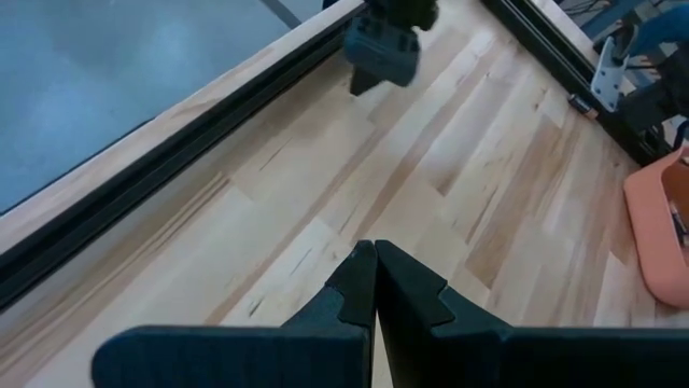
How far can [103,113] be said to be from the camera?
105.4cm

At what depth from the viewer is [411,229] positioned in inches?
12.89

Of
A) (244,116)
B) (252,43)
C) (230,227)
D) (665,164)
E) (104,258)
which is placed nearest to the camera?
(104,258)

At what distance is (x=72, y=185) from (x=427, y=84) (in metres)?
0.351

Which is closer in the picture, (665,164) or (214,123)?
(214,123)

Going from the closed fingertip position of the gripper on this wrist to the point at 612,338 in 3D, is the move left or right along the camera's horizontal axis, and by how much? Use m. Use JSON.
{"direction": "right", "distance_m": 0.017}

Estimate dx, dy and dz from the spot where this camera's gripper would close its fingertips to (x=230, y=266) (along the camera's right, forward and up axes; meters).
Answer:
(-0.094, 0.142, -0.031)

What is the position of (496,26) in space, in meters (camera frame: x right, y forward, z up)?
(0.222, 0.512, 0.253)

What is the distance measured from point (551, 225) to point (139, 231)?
42.2 centimetres

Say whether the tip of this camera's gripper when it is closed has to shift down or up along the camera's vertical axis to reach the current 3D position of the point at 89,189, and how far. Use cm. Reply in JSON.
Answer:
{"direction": "up", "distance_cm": 2.4}

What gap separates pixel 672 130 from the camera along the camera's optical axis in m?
0.564

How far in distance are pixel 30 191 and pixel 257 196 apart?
0.986 m

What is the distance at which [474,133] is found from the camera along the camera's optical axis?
41.1 cm

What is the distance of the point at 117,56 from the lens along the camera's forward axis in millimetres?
1142

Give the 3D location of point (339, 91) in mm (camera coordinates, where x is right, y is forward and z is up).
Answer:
(-7, 348, 106)

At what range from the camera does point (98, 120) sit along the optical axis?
1042 mm

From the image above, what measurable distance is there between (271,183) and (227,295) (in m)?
0.093

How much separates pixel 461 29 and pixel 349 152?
0.925 feet

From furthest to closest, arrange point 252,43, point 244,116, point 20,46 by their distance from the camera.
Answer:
point 252,43 > point 20,46 > point 244,116

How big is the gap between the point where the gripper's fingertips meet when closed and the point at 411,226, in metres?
0.225

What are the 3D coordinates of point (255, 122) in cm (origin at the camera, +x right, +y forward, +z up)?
(-7.8, 29.9, 6.4)

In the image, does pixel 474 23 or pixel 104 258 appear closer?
pixel 104 258

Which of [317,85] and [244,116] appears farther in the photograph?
[317,85]

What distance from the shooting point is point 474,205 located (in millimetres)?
370

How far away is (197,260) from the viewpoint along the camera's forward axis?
244 mm

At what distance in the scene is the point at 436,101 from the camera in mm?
402

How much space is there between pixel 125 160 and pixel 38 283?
91 millimetres
